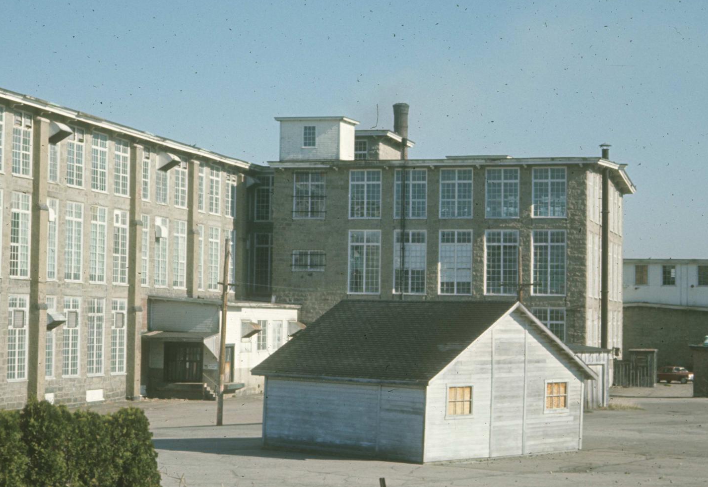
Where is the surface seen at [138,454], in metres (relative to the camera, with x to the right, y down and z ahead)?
(-3.89, 3.80, 20.92)

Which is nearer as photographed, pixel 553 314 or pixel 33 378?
pixel 33 378

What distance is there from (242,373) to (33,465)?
121 ft

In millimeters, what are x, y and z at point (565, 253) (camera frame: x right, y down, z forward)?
(10926, 521, 59869)

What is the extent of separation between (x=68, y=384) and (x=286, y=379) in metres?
17.2

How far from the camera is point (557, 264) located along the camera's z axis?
60068 mm

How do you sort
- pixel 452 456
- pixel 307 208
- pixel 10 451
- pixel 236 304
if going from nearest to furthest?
1. pixel 10 451
2. pixel 452 456
3. pixel 236 304
4. pixel 307 208

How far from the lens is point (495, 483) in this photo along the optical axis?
2639 cm

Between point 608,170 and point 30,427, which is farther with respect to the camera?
point 608,170

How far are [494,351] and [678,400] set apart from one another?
27.4 m

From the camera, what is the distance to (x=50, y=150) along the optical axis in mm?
46293

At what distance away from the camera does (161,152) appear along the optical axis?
180 ft

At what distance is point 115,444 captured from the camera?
20.7 m

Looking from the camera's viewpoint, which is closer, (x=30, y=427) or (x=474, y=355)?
(x=30, y=427)

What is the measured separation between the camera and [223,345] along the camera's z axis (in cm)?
4201

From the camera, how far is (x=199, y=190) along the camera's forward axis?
192 ft

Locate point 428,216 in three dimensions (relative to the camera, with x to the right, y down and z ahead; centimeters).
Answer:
(400, -146, 6207)

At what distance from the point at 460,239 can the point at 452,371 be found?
3119 centimetres

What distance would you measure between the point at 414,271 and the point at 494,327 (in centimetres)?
3034

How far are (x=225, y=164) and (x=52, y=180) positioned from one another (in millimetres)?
16428

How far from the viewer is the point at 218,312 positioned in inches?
2088

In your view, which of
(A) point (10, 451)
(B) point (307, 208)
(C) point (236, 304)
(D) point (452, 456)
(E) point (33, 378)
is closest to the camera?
(A) point (10, 451)

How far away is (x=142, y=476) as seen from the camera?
20.9 metres
